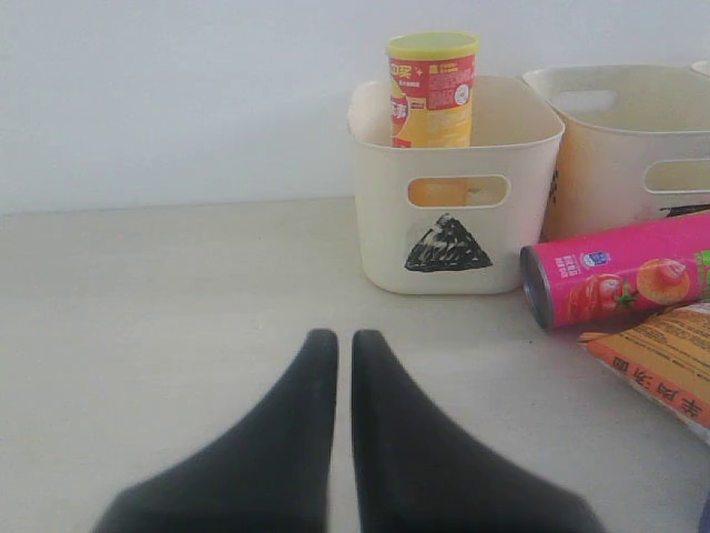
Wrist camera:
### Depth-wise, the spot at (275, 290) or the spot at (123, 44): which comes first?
The spot at (275, 290)

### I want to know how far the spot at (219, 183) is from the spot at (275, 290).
Around 8.9 in

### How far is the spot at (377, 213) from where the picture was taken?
Around 17.8 in

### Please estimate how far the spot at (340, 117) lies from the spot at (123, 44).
Around 9.7 in

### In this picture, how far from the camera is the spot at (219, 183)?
Around 26.8 in

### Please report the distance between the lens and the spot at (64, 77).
Around 23.9 in

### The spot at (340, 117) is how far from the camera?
Around 25.4 in

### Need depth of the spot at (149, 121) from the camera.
Around 25.1 in

